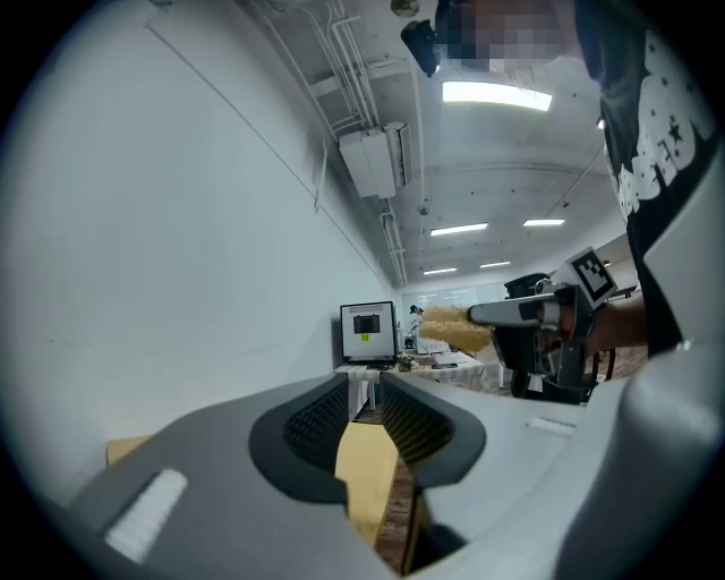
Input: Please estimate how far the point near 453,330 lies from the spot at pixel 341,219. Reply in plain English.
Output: My estimate is 2.05 m.
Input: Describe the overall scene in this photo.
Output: A fisheye view from a gripper shows an indoor room with a plain wall on the left, exposed pipes and strip lights on the ceiling. A monitor stands on a table in the background. On the right, a person in a dark top with a pale print has a handheld device with a black-and-white square marker, beside something fluffy and tan.
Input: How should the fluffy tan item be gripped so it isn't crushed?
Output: Gently, with a light squeeze
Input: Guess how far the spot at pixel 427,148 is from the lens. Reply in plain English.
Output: Around 2.08 m.
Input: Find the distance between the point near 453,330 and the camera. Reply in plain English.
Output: I'd estimate 0.18 m.
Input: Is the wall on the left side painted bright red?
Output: No, it's white.
